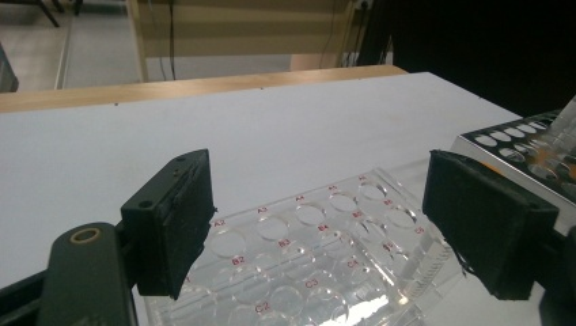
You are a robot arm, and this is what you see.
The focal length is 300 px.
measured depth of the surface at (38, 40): 237cm
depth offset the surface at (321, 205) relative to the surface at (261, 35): -143cm
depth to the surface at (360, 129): 39cm
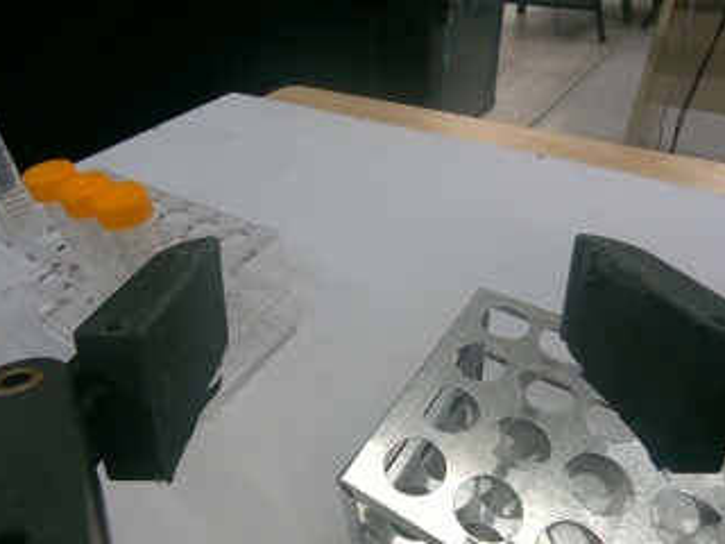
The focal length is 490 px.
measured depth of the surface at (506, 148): 47cm
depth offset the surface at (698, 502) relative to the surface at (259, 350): -15cm
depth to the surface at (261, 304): 28cm
